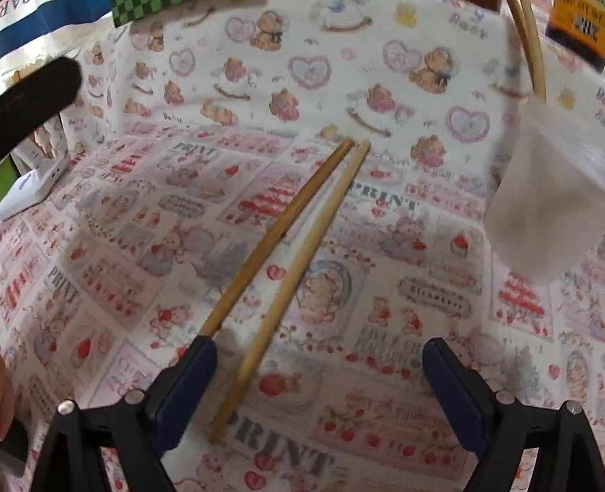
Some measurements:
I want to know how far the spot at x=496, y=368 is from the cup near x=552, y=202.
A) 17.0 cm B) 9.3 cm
B
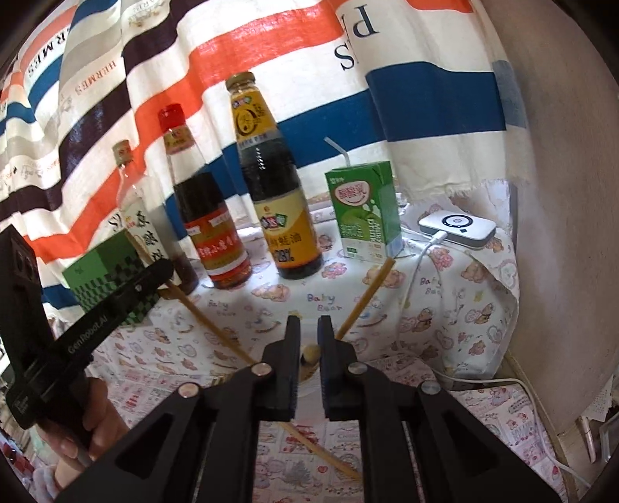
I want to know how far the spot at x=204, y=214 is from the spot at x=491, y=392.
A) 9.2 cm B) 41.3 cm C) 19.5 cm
B
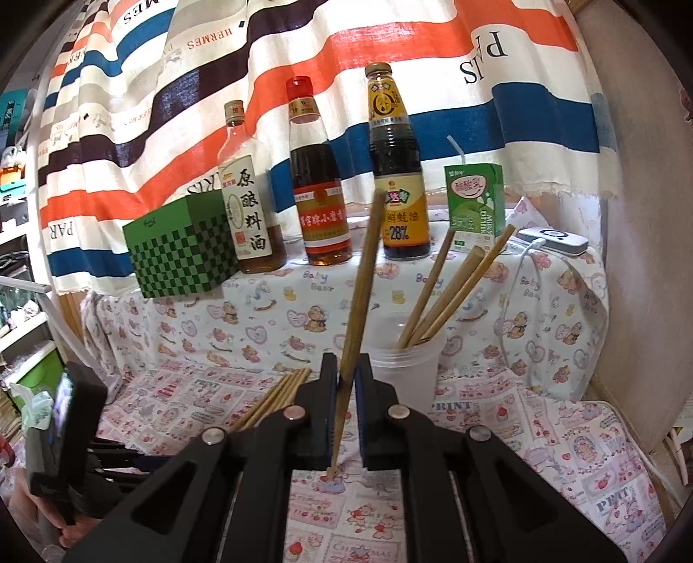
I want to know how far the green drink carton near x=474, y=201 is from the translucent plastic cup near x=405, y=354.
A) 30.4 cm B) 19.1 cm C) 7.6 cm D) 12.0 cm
B
